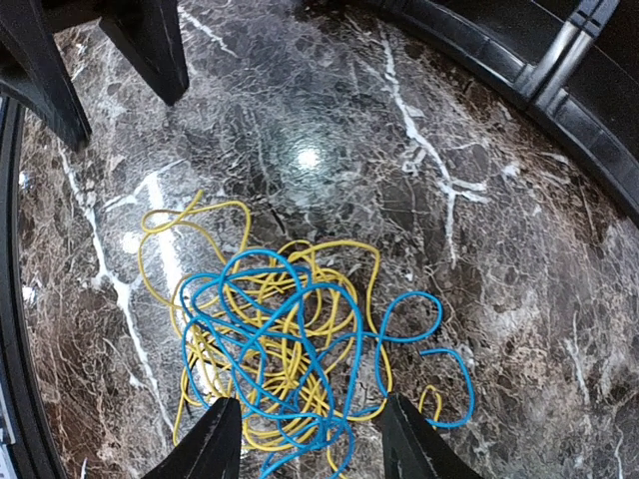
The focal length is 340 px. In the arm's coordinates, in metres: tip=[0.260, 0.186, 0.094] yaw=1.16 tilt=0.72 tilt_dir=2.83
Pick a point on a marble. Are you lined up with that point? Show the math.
Marble: at (318, 117)
Where the gripper would land if lowered vertically: (325, 378)
Gap right in the picture ≈ -0.003 m
Gap up in the picture ≈ 0.161 m
Picture right, in the arm's axes = (cos(yaw), sin(yaw)) = (cos(1.16), sin(1.16)) = (0.399, 0.917)
Picture up, in the arm's axes = (-sin(yaw), cos(yaw)) = (-0.917, 0.399)
Move = gap right * picture right + gap up * picture up = -0.003 * (0.399, 0.917) + 0.161 * (-0.917, 0.399) = (-0.149, 0.061) m
Goal = tip + move = (0.260, 0.186) + (-0.149, 0.061) = (0.111, 0.247) m
Distance to move = sqrt((-0.149)^2 + 0.061^2) = 0.161 m
Lined up (within 0.02 m)? 0.161 >= 0.02, so no
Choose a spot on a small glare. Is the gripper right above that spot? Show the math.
Small glare: at (310, 159)
Where the gripper would land if lowered vertically: (325, 378)
Gap right in the picture ≈ -0.008 m
Gap up in the picture ≈ 0.129 m
Picture right, in the arm's axes = (cos(yaw), sin(yaw)) = (cos(1.16), sin(1.16)) = (0.399, 0.917)
Picture up, in the arm's axes = (-sin(yaw), cos(yaw)) = (-0.917, 0.399)
Move = gap right * picture right + gap up * picture up = -0.008 * (0.399, 0.917) + 0.129 * (-0.917, 0.399) = (-0.121, 0.044) m
Goal = tip + move = (0.260, 0.186) + (-0.121, 0.044) = (0.139, 0.230) m
Distance to move = sqrt((-0.121)^2 + 0.044^2) = 0.129 m
Lined up (within 0.02 m)? 0.129 >= 0.02, so no
